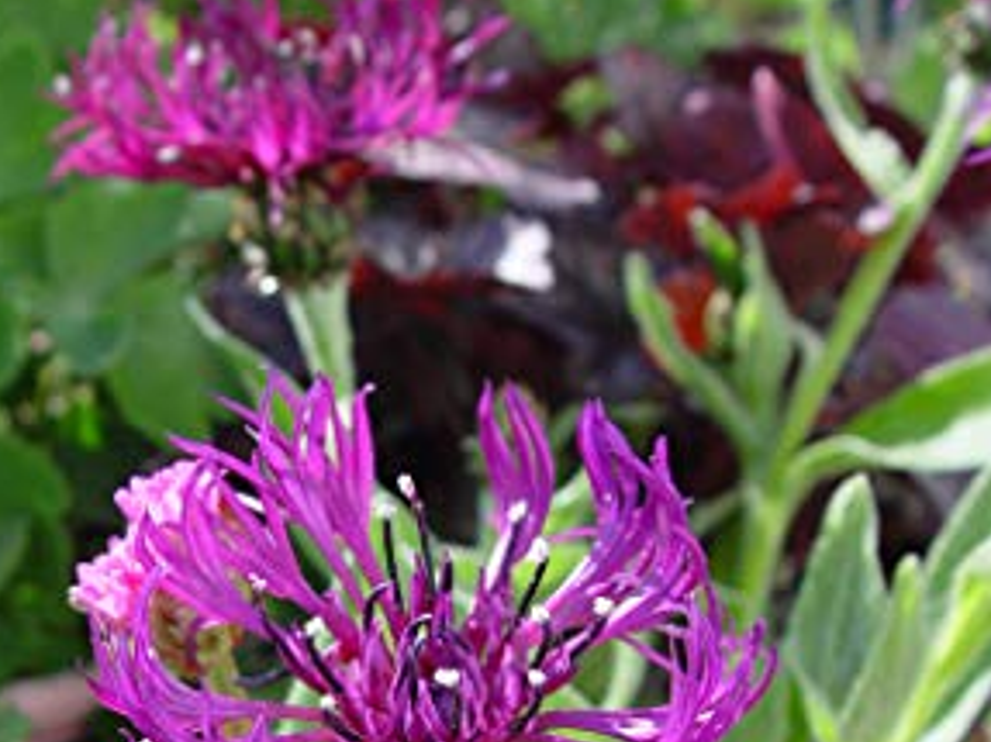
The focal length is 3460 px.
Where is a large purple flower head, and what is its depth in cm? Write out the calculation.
Pixel: (426, 667)
Opposite edges: (101, 598), (723, 729)
Apparent size = √((723 − 101)² + (729 − 598)²) = 636 px
True size ≈ 5.5 cm
Depth = focal length × true size / apparent size = 3460 × 5.5 / 636 = 29.9 cm
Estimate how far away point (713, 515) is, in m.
0.511
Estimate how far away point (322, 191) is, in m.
0.408
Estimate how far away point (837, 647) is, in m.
0.442
